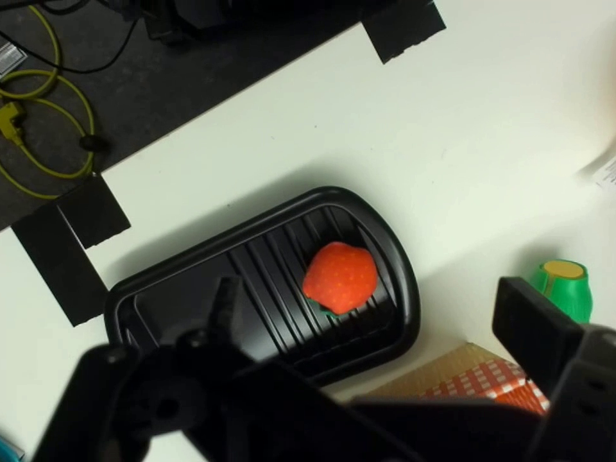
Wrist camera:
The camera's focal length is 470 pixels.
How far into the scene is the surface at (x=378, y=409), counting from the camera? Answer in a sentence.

The depth of the surface at (x=378, y=409) is 93 mm.

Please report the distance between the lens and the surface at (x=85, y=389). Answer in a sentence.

From the viewpoint of this photo, the surface at (x=85, y=389) is 94 mm away.

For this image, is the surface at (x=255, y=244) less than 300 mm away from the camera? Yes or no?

No

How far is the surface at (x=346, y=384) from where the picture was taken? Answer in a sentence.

The camera's distance to the surface at (x=346, y=384) comes out to 421 mm.

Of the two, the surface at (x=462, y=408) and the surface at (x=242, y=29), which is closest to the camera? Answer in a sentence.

Of the two, the surface at (x=462, y=408) and the surface at (x=242, y=29), the one nearest the camera is the surface at (x=462, y=408).

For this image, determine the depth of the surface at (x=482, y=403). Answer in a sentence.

The distance from the camera to the surface at (x=482, y=403) is 97 mm.

